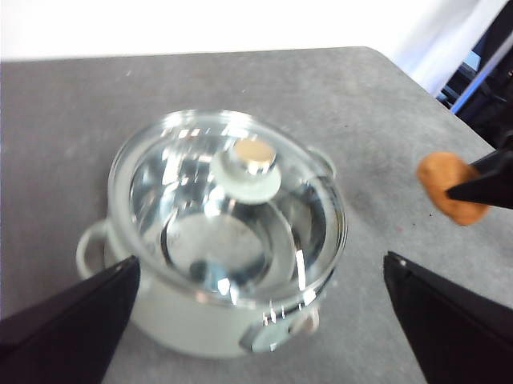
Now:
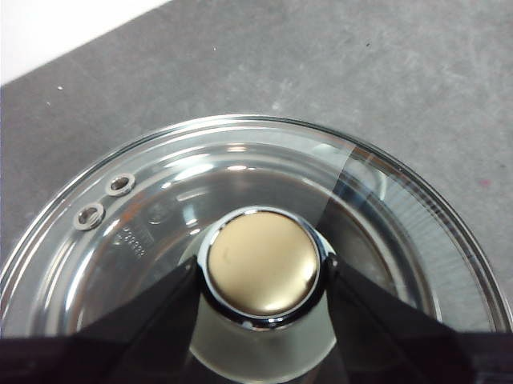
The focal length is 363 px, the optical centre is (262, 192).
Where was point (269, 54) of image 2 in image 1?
[279, 108]
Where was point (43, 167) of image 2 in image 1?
[101, 116]
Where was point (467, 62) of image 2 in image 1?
[408, 159]
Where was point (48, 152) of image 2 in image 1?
[108, 108]
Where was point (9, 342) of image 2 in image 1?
on the gripper
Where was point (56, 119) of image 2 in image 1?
[120, 91]
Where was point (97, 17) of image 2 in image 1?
[170, 42]
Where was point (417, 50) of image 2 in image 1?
[377, 140]
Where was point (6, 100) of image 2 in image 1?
[86, 67]
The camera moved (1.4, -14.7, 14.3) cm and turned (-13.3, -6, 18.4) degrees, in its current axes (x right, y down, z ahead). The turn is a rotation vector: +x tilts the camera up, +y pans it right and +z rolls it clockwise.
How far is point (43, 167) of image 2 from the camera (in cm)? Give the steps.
Same point in image 1: (101, 116)
Lens distortion: small
With the camera's turn undone = (101, 116) rotated by (13.3, 6, -18.4) degrees = (107, 81)
Shift in y = 81 - 167 = -86 px
Pixels from centre = 81 - 192 = -111 px
Depth = (focal length * move down - pixels from centre * move ahead) / shift = (363 * (-14.7) - (-111) * 14.3) / (-86) = (-5336.1 - (-1587.3)) / (-86) = -3748.8 / (-86) = 43.6 cm
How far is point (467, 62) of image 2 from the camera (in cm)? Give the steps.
Same point in image 1: (408, 159)
Lens distortion: small
With the camera's turn undone = (408, 159) rotated by (13.3, 6, -18.4) degrees = (431, 10)
Shift in y = 10 - 62 = -52 px
Pixels from centre = 10 - 192 = -182 px
Depth = (focal length * move down - pixels from centre * move ahead) / shift = (363 * (-14.7) - (-182) * 14.3) / (-52) = (-5336.1 - (-2602.6)) / (-52) = -2733.5 / (-52) = 52.6 cm
